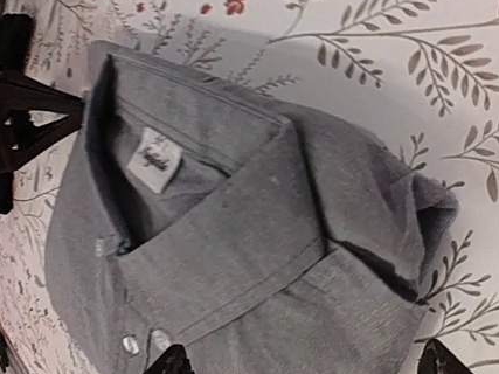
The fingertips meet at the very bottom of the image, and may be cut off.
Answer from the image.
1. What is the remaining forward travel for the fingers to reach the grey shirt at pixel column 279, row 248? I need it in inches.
2.1 in more.
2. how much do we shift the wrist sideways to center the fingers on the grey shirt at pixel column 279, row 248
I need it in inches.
0.3 in left.
